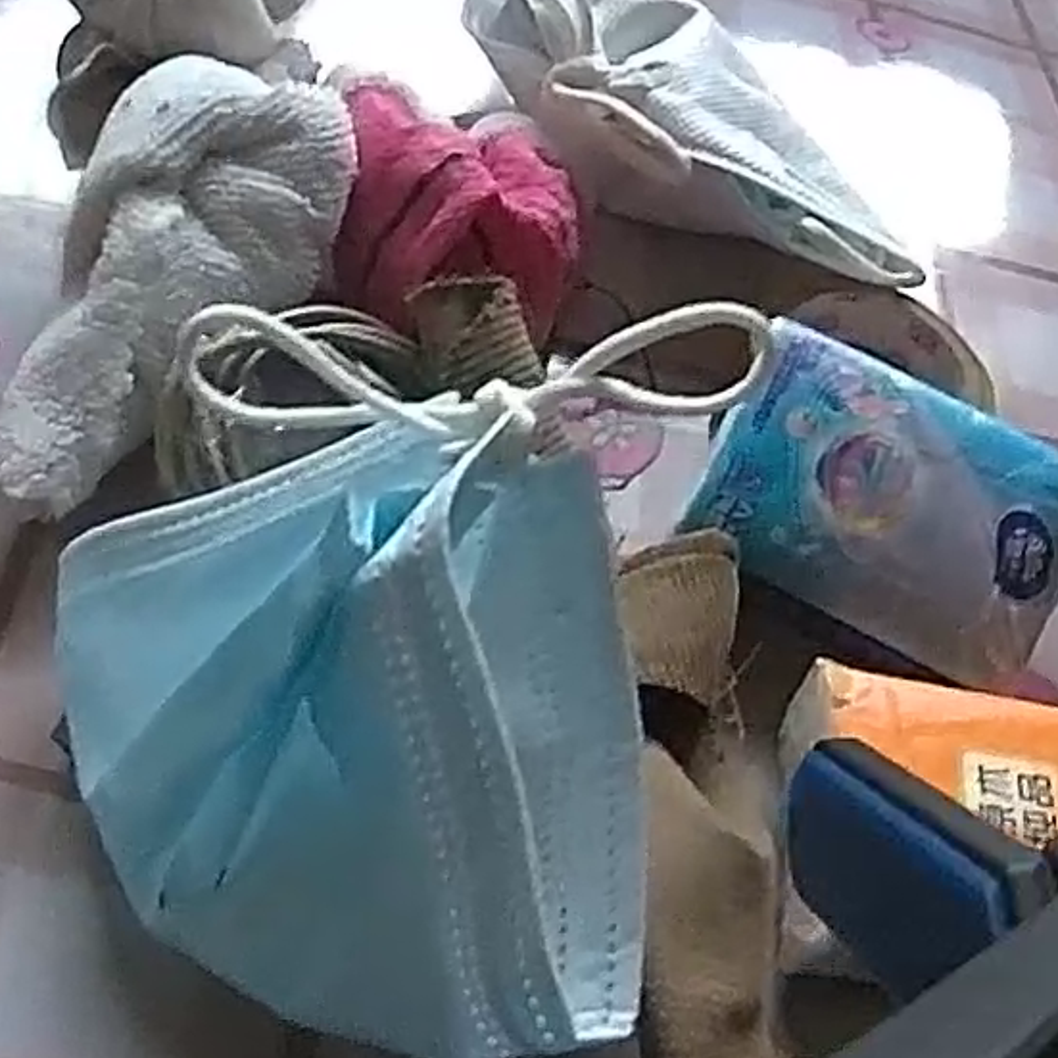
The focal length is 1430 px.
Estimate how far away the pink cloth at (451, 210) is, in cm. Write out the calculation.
Physical span ≈ 4.7 cm
Edges: (348, 201), (579, 222)
Span in pixels = √((579 − 348)² + (222 − 201)²) = 232 px
Depth = focal length × physical span ÷ span in pixels = 1430 × 4.7 ÷ 232 = 29.0 cm
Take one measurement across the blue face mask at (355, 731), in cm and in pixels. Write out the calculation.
Physical span ≈ 8.3 cm
Edges: (316, 1028), (400, 402)
Span in pixels = √((400 − 316)² + (1028 − 402)²) = 632 px
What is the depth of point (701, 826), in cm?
18.0
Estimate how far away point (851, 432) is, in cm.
25.2
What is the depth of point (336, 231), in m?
0.283
